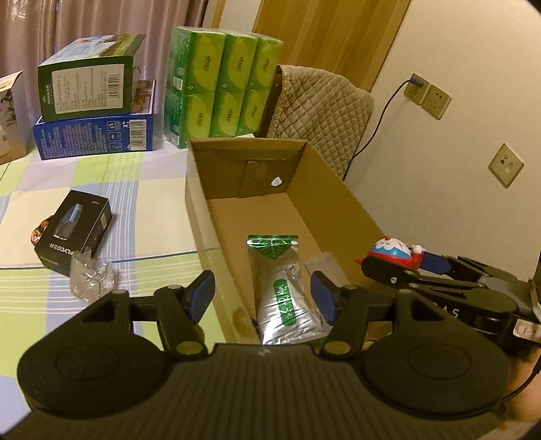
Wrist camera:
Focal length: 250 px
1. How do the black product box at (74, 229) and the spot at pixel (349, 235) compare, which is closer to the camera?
The black product box at (74, 229).
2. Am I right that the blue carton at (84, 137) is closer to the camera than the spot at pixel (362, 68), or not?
Yes.
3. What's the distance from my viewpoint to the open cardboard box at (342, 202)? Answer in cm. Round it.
38 cm.
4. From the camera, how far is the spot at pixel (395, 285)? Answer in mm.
172 mm.
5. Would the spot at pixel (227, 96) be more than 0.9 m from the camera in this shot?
No.
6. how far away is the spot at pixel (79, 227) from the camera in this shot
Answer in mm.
287 mm.
